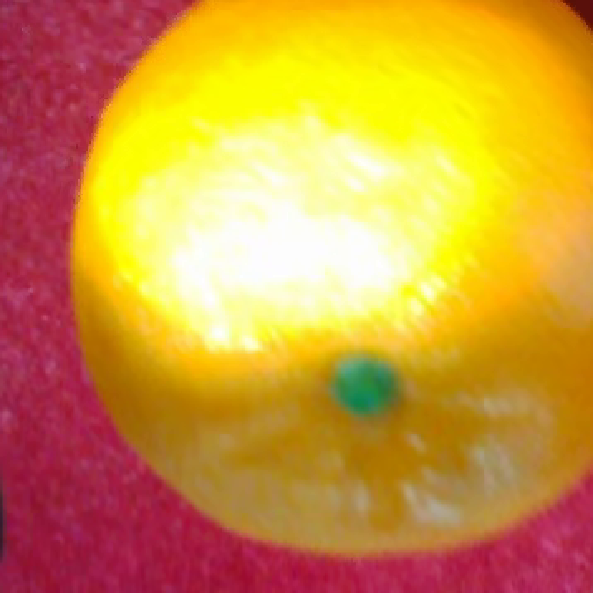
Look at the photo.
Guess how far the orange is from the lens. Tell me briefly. Depth: 9.8 cm.
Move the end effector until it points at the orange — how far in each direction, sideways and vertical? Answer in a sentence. Correction is 0.5 cm to the left and 3.5 cm up.
